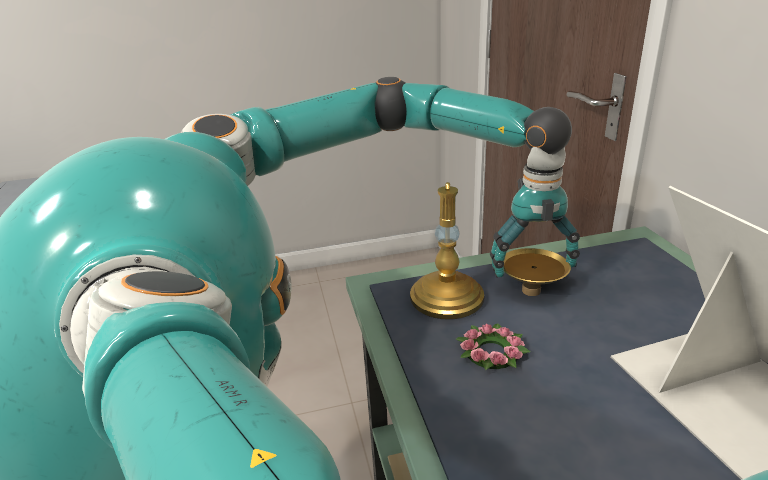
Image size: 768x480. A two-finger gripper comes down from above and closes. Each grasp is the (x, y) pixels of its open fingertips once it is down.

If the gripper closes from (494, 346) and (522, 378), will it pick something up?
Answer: Yes

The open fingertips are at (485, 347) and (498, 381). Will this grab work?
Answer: Yes

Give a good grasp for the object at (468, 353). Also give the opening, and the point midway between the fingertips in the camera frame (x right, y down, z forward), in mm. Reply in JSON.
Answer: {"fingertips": [[486, 349], [511, 376]], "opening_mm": 65, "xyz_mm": [168, 180, 794]}

